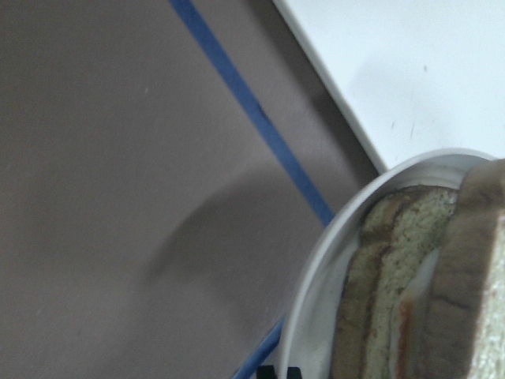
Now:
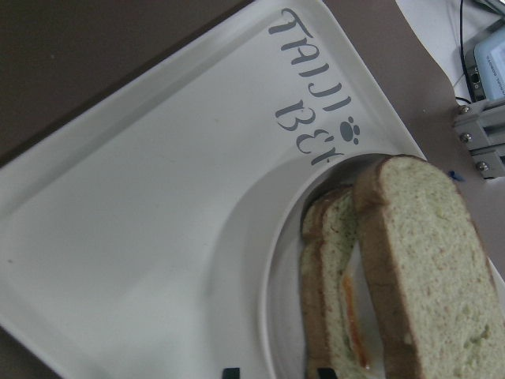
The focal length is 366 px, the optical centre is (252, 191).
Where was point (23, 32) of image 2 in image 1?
out of view
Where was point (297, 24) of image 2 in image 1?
out of view
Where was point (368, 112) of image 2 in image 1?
out of view
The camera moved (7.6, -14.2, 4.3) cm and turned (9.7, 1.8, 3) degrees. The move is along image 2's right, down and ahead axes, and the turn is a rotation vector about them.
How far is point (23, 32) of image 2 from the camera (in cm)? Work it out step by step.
In image 1: out of view, so can't triangulate
Depth ~ 17.6 cm
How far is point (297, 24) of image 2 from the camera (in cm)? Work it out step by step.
In image 1: out of view, so can't triangulate
Depth ~ 25.5 cm
